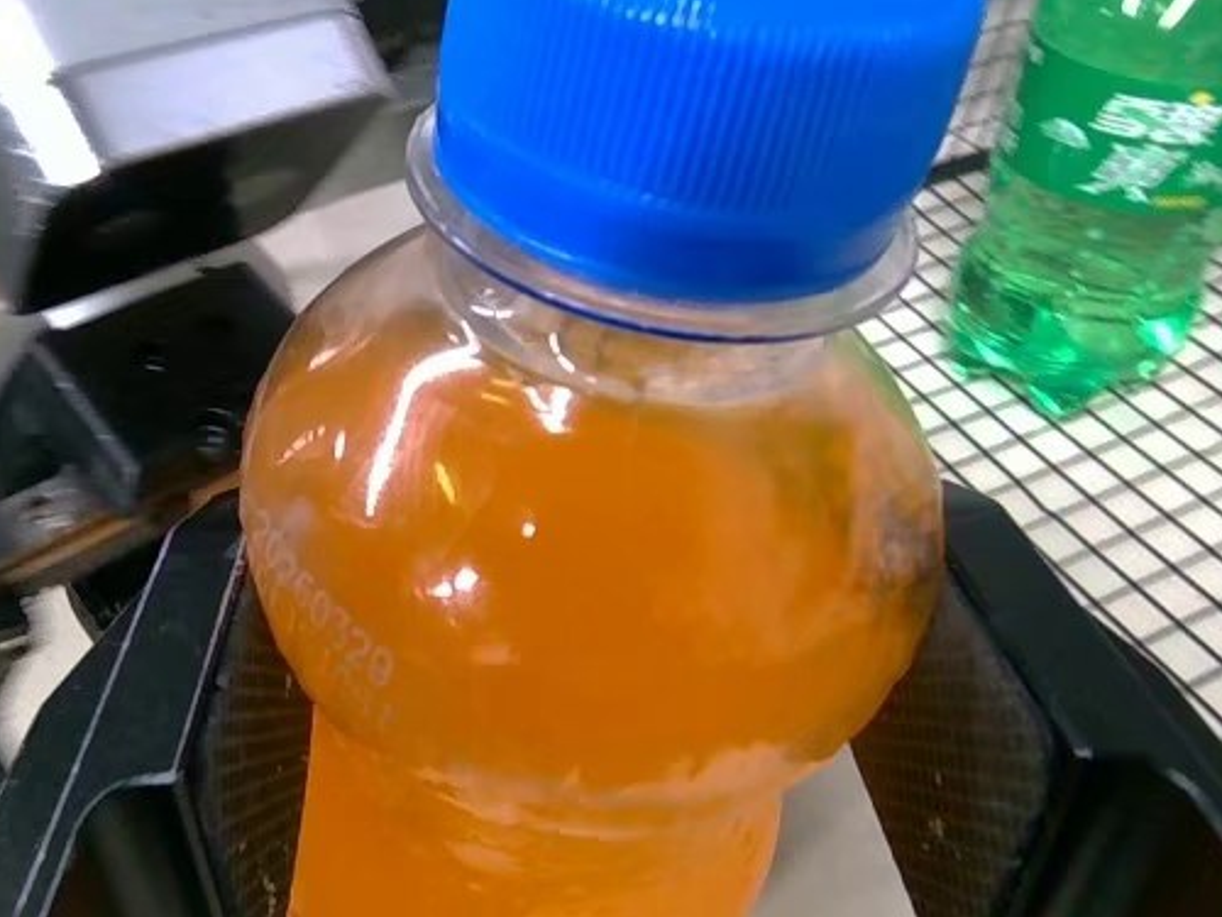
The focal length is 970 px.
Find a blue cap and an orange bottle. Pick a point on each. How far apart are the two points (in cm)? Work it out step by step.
Blue cap: pixel (702, 69), depth: about 4.9 cm
Orange bottle: pixel (592, 522), depth: about 6.1 cm
Gap across the image: about 2.4 cm
Depth gap = 6.1 - 4.9 = 1.2 cm
Straight-line distance = sqrt(gap across the image^2 + depth gap^2) = sqrt(2.4^2 + 1.2^2) = 2.7 cm
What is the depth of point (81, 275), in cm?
10.8
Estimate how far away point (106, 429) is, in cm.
11.5
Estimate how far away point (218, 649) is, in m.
0.07
